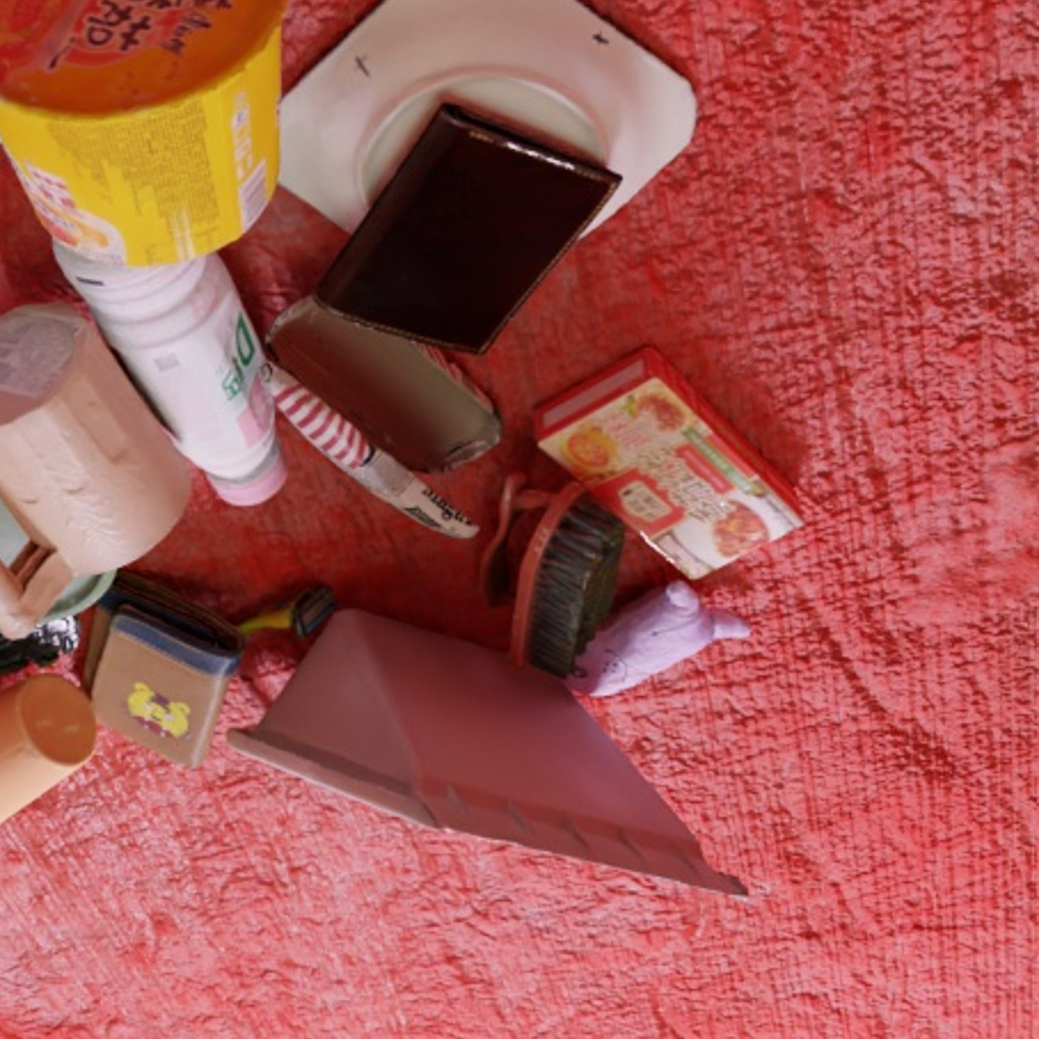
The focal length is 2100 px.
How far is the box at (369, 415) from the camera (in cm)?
103.0
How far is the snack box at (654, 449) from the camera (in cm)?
111.0
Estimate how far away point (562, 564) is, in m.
1.091
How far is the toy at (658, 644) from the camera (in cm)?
120.9
